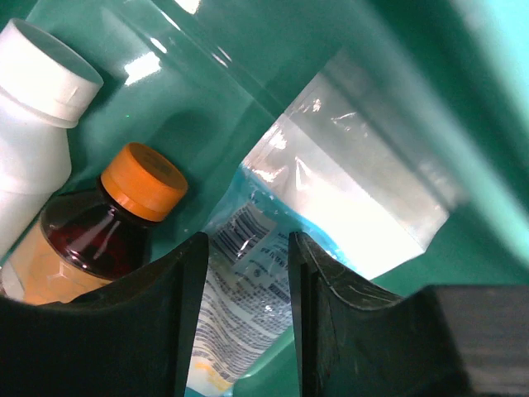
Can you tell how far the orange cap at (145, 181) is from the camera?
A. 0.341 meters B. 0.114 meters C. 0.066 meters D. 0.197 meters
B

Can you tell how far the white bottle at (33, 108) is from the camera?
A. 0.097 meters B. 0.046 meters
A

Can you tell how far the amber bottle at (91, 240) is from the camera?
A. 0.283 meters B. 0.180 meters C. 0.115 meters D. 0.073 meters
C

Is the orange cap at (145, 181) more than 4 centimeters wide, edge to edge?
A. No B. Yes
A

